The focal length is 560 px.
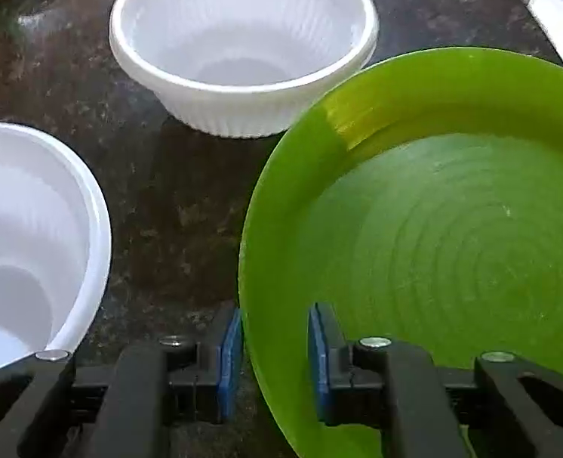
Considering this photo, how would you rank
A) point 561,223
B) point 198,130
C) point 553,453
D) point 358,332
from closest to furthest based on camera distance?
point 553,453
point 358,332
point 561,223
point 198,130

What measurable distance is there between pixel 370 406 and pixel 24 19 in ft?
1.197

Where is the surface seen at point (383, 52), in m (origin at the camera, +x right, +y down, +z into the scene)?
(0.064, -0.110, 0.338)

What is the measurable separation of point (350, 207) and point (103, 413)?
0.447ft

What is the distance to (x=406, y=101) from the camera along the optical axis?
0.213 metres

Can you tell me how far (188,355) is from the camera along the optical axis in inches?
4.09

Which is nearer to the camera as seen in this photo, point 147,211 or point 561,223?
point 561,223

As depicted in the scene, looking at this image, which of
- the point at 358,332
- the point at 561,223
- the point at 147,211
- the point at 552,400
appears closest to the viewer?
the point at 552,400

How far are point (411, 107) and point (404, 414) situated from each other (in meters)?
0.159

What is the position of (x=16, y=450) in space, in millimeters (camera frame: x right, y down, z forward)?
(-35, 30, 65)

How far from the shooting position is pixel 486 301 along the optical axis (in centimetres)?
18.2

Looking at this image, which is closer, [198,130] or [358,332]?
[358,332]

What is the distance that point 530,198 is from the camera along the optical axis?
0.658ft

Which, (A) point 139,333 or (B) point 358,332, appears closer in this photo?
(B) point 358,332

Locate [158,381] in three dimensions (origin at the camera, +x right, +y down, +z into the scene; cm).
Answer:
(-2.0, 2.5, 8.7)

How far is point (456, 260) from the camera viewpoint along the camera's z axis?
0.622ft

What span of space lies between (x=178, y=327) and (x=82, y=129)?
0.428 feet

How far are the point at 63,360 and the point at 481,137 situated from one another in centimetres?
17.8

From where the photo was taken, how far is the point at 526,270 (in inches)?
7.37

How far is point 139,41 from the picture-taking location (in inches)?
10.48

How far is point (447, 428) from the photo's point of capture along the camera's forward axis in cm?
7.4

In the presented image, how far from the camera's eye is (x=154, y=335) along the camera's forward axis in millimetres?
227

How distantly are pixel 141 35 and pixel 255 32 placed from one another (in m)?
0.073
